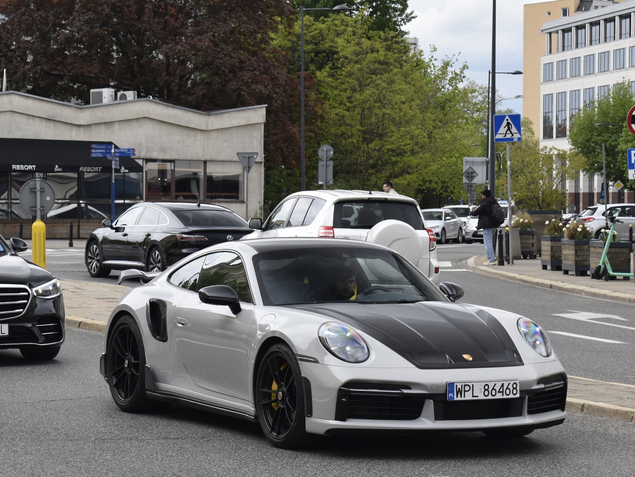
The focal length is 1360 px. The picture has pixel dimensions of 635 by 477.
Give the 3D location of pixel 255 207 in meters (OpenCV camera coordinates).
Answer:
(-2.72, -1.36, 59.64)

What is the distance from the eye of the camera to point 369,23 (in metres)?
75.5

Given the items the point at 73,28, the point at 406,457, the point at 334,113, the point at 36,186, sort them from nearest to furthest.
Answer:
the point at 406,457, the point at 36,186, the point at 73,28, the point at 334,113

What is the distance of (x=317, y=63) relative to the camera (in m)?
74.7

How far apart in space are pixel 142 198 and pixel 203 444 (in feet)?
158

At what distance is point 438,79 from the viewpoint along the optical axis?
3093 inches

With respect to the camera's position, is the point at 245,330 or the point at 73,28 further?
the point at 73,28

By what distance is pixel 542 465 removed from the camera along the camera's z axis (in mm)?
7642

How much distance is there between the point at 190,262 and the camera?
9.78 meters

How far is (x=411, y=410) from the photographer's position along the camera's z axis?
25.5ft

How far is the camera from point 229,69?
59.1 m

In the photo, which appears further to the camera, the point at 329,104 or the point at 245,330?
the point at 329,104

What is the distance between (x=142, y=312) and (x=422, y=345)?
2625 mm

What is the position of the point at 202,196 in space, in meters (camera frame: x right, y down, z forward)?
(-5.00, -1.83, 59.19)

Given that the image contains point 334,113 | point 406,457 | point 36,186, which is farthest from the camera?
point 334,113

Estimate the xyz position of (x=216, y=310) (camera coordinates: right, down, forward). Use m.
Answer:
(-0.66, 0.47, 8.95)

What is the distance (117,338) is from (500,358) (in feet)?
11.1

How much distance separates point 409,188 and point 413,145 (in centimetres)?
223

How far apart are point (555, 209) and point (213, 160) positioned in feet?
67.4

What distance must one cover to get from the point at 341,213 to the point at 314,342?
12.2 m

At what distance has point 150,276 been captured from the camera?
10932 mm

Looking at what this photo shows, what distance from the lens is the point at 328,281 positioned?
8847 millimetres

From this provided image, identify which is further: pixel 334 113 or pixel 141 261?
pixel 334 113
